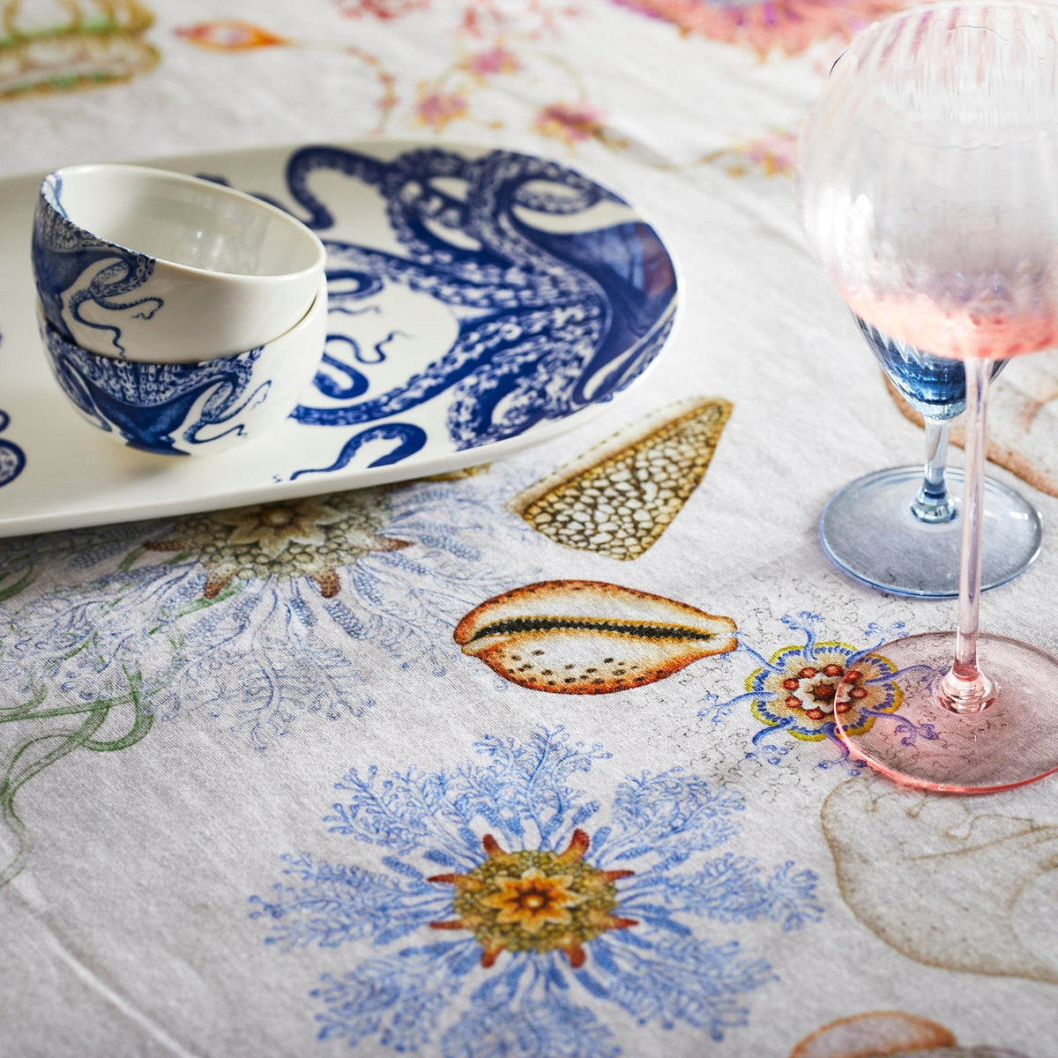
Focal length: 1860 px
the wine glass foot at 919,544 depth value (cm)	61.4
the wine glass foot at 919,544 to the wine glass stem at 969,561 straight line (cm)	8.4
camera-to-wine glass stem at 969,561 distance (cm)	53.1
the spot at pixel 489,423 depth beyond the spot at pixel 426,858 (cm)	13.9
